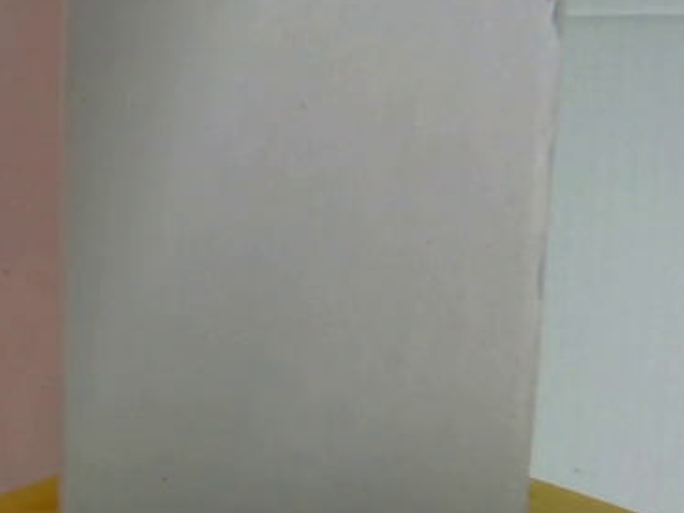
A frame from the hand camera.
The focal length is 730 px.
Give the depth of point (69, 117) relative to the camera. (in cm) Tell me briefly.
Roughly 5 centimetres.

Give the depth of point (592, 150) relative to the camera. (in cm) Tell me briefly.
Roughly 15 centimetres.

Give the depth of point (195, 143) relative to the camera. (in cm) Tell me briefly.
Roughly 6 centimetres.

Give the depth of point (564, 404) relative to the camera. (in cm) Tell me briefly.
Roughly 16 centimetres.

